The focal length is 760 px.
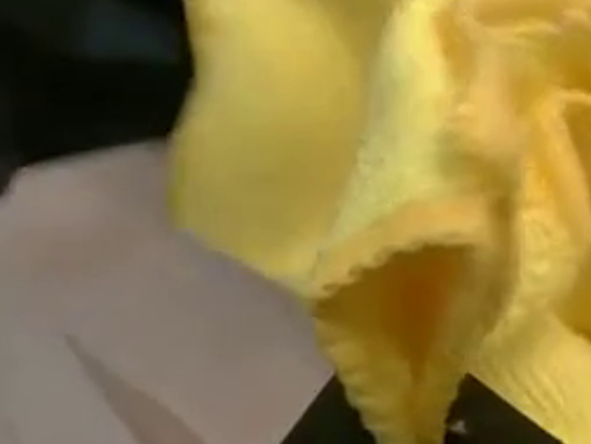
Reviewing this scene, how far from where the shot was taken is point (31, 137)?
146 mm

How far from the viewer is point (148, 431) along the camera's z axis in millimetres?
271

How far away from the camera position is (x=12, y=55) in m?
0.135

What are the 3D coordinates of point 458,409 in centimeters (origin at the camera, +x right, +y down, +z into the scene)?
(1.8, 2.1, 8.2)

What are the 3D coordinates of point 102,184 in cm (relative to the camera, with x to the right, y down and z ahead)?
(-6.8, -1.3, 27.3)

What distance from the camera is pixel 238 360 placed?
0.765 feet

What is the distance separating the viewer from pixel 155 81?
0.490ft

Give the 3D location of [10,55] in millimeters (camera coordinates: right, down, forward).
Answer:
(-49, -29, 135)

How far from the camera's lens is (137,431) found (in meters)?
0.276

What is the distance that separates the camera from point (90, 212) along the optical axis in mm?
281

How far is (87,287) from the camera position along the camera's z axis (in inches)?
11.36

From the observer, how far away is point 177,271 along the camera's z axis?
24.9cm
